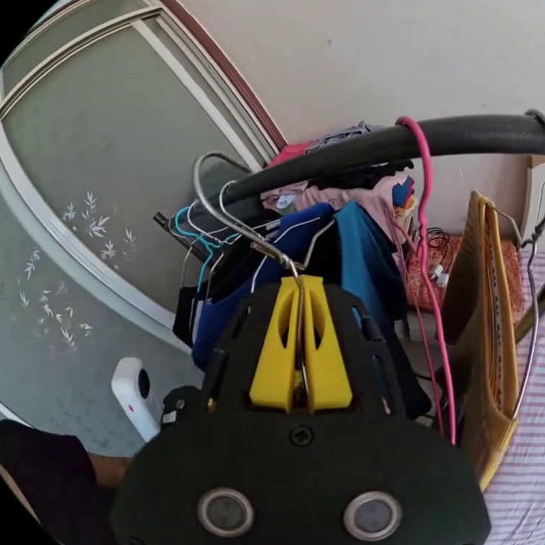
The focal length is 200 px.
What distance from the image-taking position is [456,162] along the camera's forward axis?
20.78 inches

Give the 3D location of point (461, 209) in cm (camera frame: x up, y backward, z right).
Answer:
(29.6, -63.8, 83.9)

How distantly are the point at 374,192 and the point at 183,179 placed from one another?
666mm

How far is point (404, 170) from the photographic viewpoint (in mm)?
593

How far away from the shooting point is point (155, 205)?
647mm

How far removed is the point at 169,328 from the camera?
0.725m

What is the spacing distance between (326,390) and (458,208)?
1.052m

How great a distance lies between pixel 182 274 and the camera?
73.5cm

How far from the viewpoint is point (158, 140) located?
0.600 meters

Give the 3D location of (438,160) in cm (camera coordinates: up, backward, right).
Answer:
(45.6, -56.3, 63.7)

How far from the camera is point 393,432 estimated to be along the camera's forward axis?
0.038m

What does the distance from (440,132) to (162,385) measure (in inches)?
39.12

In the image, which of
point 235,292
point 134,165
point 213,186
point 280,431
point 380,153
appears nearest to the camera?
point 280,431

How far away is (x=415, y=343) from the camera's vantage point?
38.56 inches

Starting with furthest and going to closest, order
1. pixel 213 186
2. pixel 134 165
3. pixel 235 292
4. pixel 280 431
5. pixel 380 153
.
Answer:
pixel 213 186
pixel 134 165
pixel 235 292
pixel 380 153
pixel 280 431

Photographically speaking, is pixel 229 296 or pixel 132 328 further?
pixel 132 328

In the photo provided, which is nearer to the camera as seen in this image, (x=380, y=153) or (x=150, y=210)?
(x=380, y=153)

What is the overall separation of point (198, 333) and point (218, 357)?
1.087ft

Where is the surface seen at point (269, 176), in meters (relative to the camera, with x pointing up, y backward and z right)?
(0.075, -0.151, -0.004)

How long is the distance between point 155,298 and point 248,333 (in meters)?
0.736

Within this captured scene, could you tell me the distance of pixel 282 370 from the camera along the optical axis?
0.066 meters

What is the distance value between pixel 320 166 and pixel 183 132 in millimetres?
816

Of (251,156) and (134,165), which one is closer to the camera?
(134,165)
